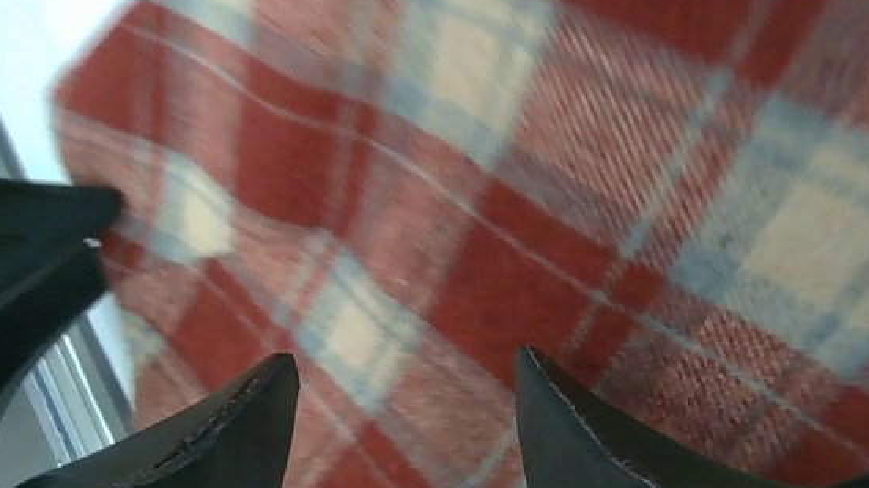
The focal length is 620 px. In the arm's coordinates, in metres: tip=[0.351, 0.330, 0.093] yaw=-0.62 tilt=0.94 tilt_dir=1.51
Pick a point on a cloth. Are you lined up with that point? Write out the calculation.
Cloth: pixel (323, 133)
Spot straight below the gripper: (452, 348)
Error right in the picture: about -0.044 m
Error up in the picture: about 0.060 m
Picture right, in the arm's axes = (cos(yaw), sin(yaw)) = (cos(-0.62), sin(-0.62)) = (0.814, -0.581)
Picture up, in the arm's axes = (-sin(yaw), cos(yaw)) = (0.581, 0.814)
Move = error right * picture right + error up * picture up = -0.044 * (0.814, -0.581) + 0.060 * (0.581, 0.814) = (-0.001, 0.074) m
Target = tip + move = (0.351, 0.330) + (-0.001, 0.074) = (0.350, 0.404) m
Distance to move = sqrt((-0.001)^2 + 0.074^2) = 0.074 m
Lined up (within 0.02 m)? 0.074 >= 0.02, so no
